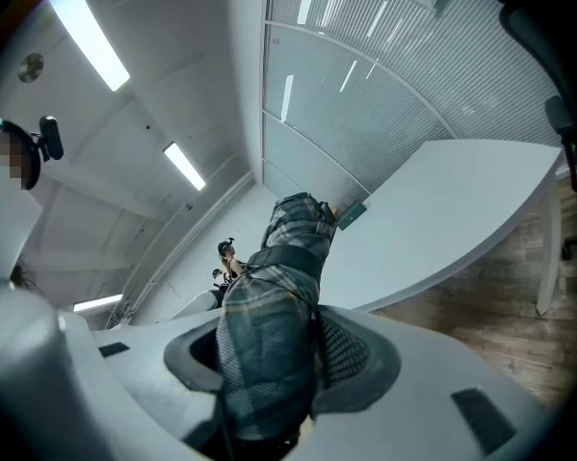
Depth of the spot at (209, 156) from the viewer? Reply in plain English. The range from the camera to the spot at (209, 156) is 9 feet.
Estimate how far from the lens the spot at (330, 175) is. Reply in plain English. The estimated depth of the spot at (330, 175) from the camera is 6 feet.
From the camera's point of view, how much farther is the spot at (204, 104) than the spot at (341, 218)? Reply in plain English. Relative to the camera, the spot at (204, 104) is deeper than the spot at (341, 218) by 2 feet.
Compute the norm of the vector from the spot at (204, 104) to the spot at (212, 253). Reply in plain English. From the spot at (204, 104) to the spot at (212, 253) it is 10 feet.
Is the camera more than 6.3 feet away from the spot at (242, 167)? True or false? True
